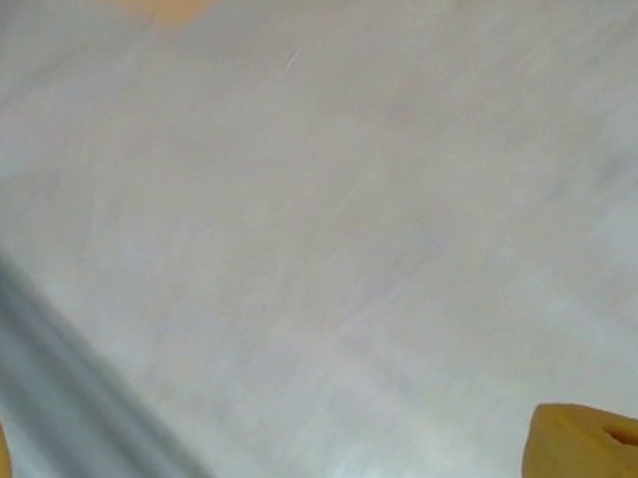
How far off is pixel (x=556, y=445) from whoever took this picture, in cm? 8.9 cm or so.
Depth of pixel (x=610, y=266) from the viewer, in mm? It's roughly 209 mm from the lens.
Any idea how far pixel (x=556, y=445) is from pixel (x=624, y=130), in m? That's roughly 0.146 m.
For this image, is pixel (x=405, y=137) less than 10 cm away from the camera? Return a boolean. False
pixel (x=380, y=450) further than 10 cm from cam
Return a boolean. True
